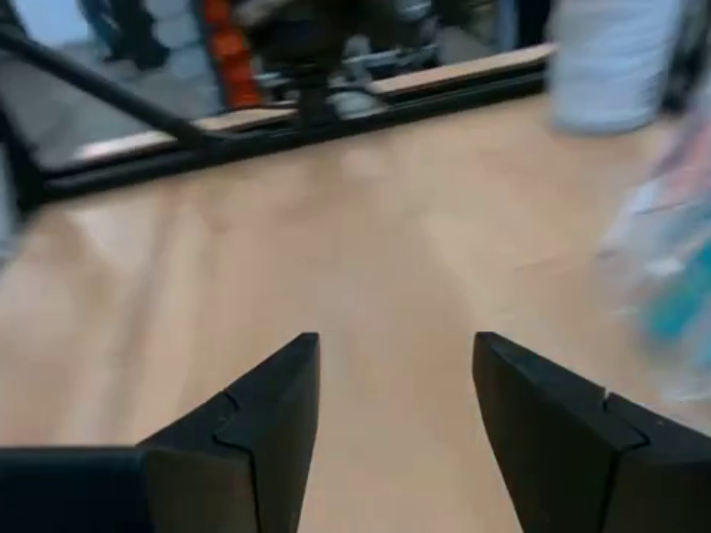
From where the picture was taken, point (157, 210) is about 51.9 cm away.
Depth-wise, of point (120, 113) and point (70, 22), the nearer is point (120, 113).
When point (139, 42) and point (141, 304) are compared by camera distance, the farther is point (139, 42).
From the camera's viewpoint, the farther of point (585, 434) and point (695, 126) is point (695, 126).
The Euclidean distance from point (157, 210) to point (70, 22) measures 428.9 cm.
